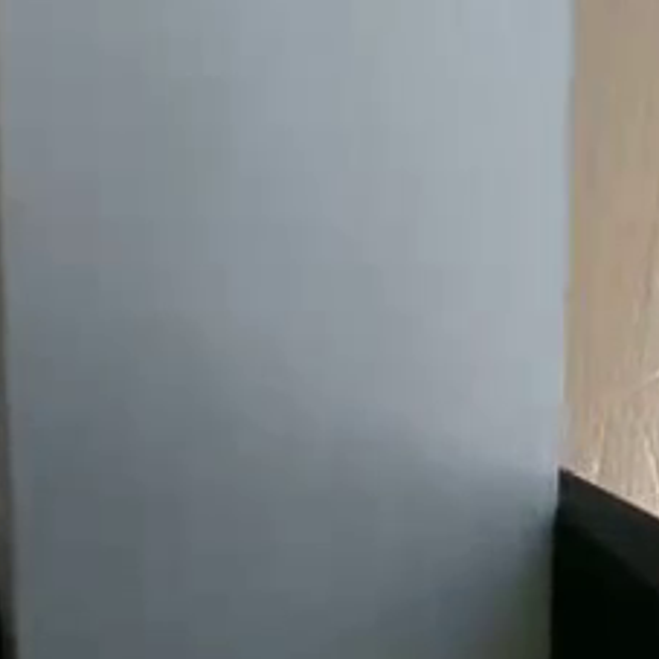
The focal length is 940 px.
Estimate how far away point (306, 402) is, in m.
0.071
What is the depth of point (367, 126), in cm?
6.9
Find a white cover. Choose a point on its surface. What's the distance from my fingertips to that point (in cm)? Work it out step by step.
Where the fingertips would meet: at (285, 484), depth ≈ 10.9 cm
White cover: at (280, 294), depth ≈ 6.9 cm
Forward = object depth − fingertip depth = 6.9 − 10.9 = -4.0 cm
Right of the fingertips ≈ -0.4 cm
Down from the fingertips ≈ -2.1 cm
Total distance = √(forward² + right² + down²) = √((-4.0)² + (-0.4)² + (-2.1)²) = 4.5 cm
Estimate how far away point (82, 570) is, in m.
0.069
